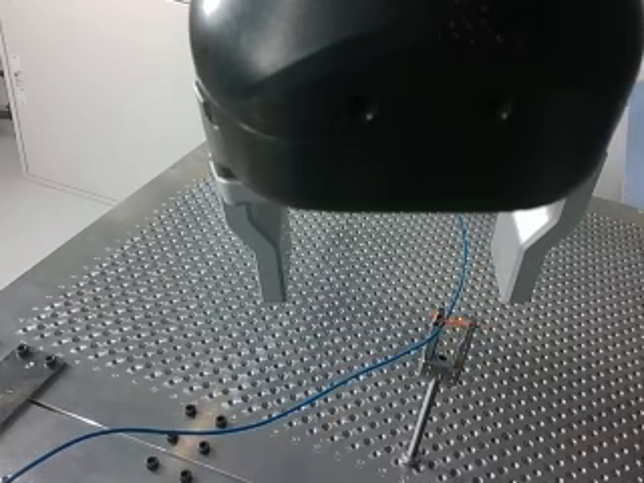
The surface at [574, 306] — depth? I need it in centimeters.
Answer: The depth at the surface at [574, 306] is 74.7 cm.
closest to cam between the surface at [407, 449] and the surface at [196, 139]?
Answer: Between the surface at [407, 449] and the surface at [196, 139], the one more in the foreground is the surface at [407, 449].
How far is the surface at [574, 306] to the surface at [582, 435]? I need it in centimeters.
Answer: Measured point to point, the surface at [574, 306] and the surface at [582, 435] are 21.1 cm apart.
What's the depth to the surface at [582, 435]? I need it in centimeters.
Answer: Relative to the camera, the surface at [582, 435] sits at a depth of 57.5 cm.
From the camera, how far is the surface at [139, 339]? I need it in centimeters.
Answer: The depth at the surface at [139, 339] is 61.9 cm.
I'm checking: the surface at [312, 421] further than 100 cm from the camera? True or false?
Answer: False.
